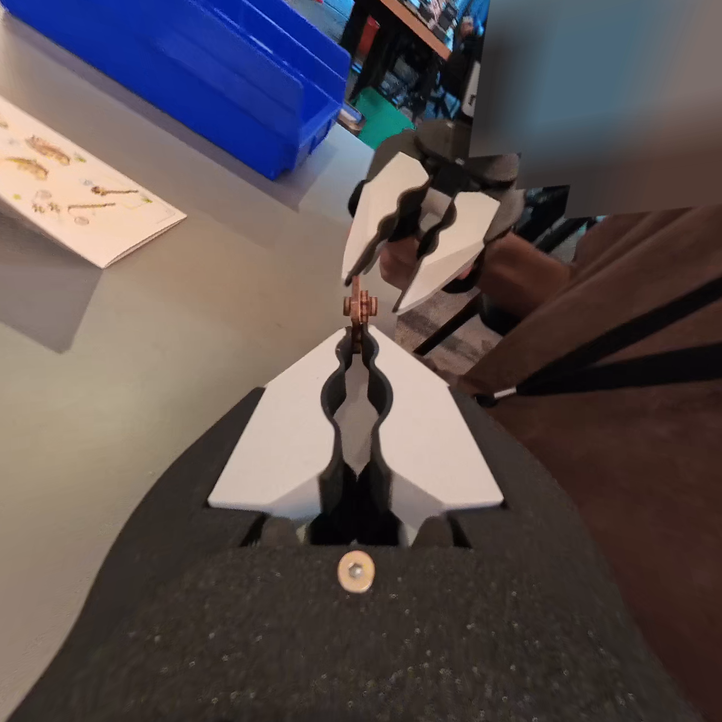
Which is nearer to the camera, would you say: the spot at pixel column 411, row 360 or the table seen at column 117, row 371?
The spot at pixel column 411, row 360 sits closer.
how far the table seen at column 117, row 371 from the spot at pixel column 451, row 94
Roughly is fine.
That's roughly 443 centimetres.
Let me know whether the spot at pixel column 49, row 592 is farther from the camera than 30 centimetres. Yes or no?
no
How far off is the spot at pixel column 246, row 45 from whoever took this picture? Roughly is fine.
25 centimetres, roughly.
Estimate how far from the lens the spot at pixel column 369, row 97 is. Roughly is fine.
It's about 205 centimetres away.
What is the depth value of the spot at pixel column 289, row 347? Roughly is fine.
It's roughly 25 centimetres from the lens.
